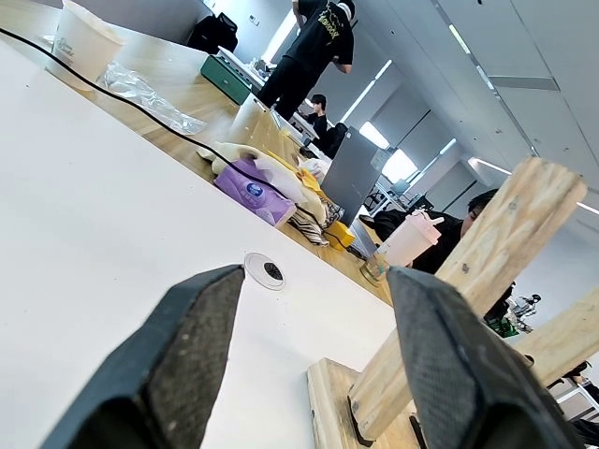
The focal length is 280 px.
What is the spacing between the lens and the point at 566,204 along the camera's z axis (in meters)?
0.153

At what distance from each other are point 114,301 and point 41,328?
0.139 ft

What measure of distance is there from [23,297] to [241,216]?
0.276m

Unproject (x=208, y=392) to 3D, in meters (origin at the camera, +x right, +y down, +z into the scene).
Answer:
(-0.025, 0.037, 0.071)

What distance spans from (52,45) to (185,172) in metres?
0.222

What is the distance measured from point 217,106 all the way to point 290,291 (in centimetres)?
71.7

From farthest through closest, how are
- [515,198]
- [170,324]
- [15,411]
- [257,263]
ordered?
[257,263] → [515,198] → [15,411] → [170,324]

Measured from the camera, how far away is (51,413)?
0.423ft

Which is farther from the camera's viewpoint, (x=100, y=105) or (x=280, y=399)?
(x=100, y=105)

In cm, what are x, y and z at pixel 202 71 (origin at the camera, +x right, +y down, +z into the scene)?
(-36.2, -59.9, 97.2)

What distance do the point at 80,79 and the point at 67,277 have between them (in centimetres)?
33.4

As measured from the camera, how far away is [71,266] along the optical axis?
188 millimetres

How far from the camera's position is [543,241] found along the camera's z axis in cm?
16.2

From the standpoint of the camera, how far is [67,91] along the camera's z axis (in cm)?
33.6

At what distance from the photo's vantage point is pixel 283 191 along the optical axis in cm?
47.3

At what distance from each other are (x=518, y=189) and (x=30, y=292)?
0.947ft

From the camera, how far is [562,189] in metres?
0.151

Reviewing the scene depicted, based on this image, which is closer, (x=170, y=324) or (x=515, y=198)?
(x=170, y=324)

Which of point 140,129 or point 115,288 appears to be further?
point 140,129

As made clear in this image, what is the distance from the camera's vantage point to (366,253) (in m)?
0.785

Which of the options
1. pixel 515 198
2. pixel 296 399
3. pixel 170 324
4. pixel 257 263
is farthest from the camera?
pixel 257 263

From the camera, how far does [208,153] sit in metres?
0.504

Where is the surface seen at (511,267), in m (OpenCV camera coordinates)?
(0.119, 0.012, 0.166)
